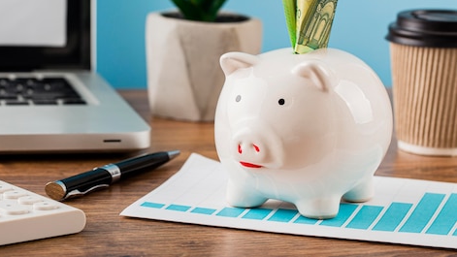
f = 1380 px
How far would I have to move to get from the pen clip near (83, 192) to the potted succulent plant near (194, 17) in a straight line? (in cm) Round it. 33
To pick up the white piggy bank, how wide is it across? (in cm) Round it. 11
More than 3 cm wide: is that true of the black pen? no
